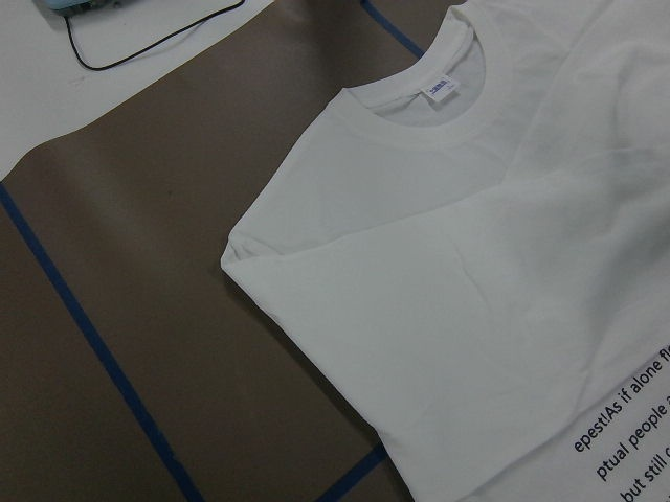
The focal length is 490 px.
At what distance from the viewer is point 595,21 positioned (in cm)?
48.8

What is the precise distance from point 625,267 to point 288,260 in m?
0.270

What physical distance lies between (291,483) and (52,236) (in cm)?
29.3

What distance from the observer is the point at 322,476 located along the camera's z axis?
350 mm

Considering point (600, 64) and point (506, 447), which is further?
point (600, 64)

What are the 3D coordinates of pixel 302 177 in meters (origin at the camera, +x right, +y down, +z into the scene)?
(-0.030, -0.069, 0.439)

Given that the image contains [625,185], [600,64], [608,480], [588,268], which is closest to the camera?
[608,480]

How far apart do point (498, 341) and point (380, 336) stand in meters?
0.091

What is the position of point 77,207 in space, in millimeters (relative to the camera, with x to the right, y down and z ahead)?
(-232, -42, 438)

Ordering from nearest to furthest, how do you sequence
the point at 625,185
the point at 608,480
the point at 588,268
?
the point at 608,480 < the point at 588,268 < the point at 625,185

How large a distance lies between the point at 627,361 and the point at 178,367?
0.344 meters

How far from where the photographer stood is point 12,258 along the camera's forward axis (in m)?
0.422

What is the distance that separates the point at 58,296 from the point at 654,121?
54.7cm

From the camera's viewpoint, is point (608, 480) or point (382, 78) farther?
point (382, 78)

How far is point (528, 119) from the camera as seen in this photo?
1.477 ft

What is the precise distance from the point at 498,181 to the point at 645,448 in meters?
0.232

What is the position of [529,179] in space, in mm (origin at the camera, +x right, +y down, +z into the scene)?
(169, -65, 424)

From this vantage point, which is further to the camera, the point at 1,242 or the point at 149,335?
the point at 1,242

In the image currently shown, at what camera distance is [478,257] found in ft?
1.308

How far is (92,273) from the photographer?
0.414 meters

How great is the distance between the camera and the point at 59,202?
44.0 cm

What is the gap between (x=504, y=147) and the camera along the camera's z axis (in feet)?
1.446

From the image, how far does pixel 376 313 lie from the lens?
1.280 feet
